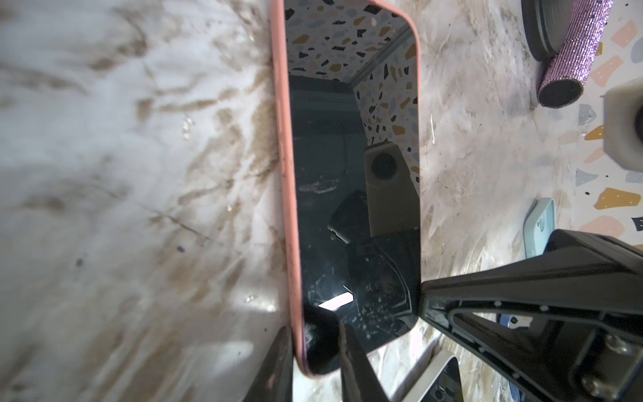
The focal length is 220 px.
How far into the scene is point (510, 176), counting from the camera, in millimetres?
234 millimetres.
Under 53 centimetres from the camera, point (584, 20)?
Yep.
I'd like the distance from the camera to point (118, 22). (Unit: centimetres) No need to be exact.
6 centimetres.
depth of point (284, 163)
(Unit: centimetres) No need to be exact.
9 centimetres.
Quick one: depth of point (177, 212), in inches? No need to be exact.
3 inches.
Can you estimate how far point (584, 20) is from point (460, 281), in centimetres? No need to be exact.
37 centimetres.
